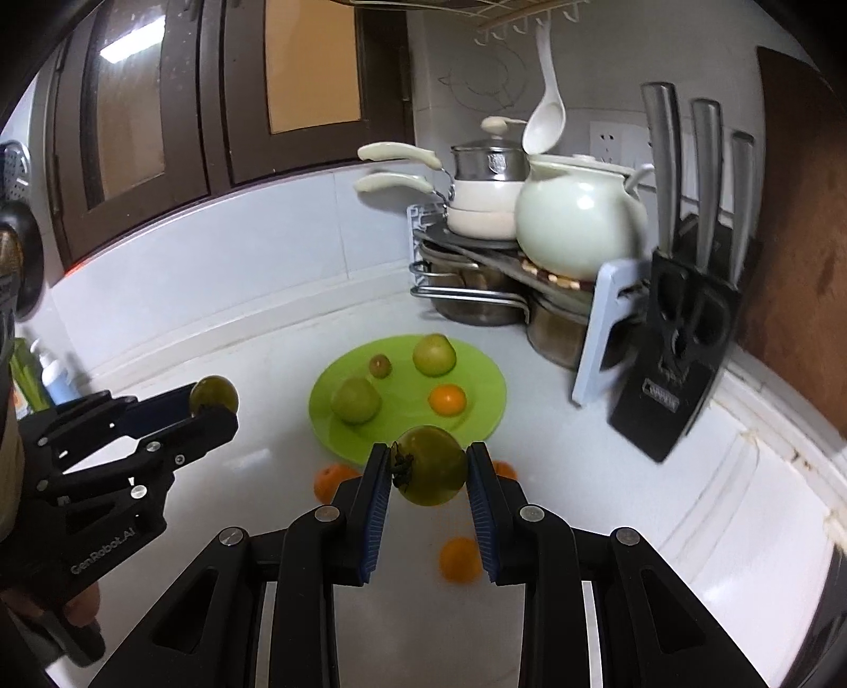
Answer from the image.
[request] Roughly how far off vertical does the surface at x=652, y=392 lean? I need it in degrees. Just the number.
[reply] 9
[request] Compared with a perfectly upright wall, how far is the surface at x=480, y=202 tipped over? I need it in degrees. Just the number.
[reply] 17
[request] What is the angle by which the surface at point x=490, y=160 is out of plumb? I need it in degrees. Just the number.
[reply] 8
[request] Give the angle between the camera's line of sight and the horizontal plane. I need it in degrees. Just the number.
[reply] 33
